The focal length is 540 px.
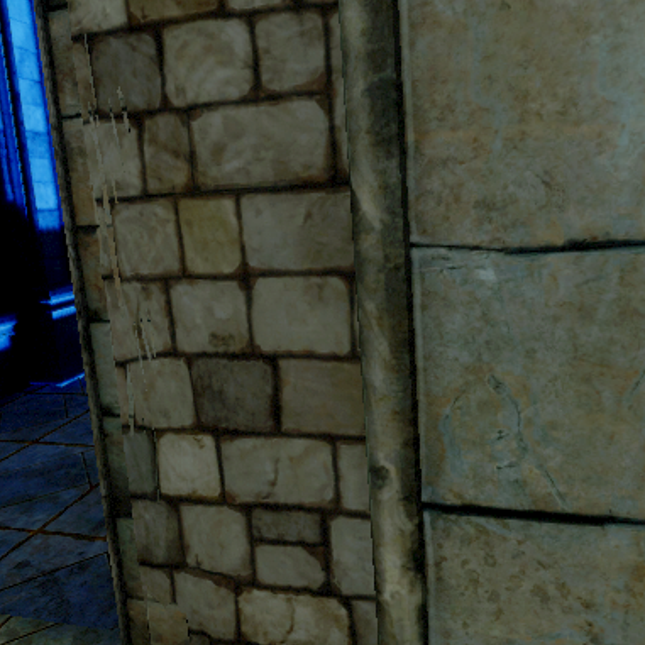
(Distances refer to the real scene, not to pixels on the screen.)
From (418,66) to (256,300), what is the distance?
57.3 inches

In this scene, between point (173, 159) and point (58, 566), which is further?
point (58, 566)

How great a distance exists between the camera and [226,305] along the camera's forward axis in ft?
7.45

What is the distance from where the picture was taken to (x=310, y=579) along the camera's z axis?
2.47m

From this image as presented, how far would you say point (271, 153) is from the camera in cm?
205

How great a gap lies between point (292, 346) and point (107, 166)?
1.08 meters

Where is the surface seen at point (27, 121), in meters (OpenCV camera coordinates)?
(-3.75, -2.61, 6.95)

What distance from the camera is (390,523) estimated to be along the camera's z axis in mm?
1055

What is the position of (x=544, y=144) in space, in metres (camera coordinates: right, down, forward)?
(0.36, -0.29, 0.84)

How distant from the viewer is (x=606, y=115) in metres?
0.81

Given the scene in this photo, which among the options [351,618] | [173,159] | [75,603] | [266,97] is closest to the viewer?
[266,97]

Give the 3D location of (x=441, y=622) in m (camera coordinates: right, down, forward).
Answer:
(0.24, 0.58, 1.11)

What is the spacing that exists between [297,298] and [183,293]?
50 centimetres

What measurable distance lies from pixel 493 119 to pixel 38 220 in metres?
7.49

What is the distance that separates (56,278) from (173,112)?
616 cm

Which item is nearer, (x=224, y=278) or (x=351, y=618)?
(x=224, y=278)

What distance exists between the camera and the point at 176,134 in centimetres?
215

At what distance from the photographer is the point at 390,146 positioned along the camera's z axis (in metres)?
0.89

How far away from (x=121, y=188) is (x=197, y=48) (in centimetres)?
66

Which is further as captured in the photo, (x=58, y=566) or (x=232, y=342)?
(x=58, y=566)

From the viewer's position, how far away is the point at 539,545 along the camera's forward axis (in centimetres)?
102

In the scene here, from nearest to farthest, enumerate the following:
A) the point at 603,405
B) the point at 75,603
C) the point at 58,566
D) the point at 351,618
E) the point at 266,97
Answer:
the point at 603,405 < the point at 266,97 < the point at 351,618 < the point at 75,603 < the point at 58,566

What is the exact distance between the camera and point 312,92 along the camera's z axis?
1953mm
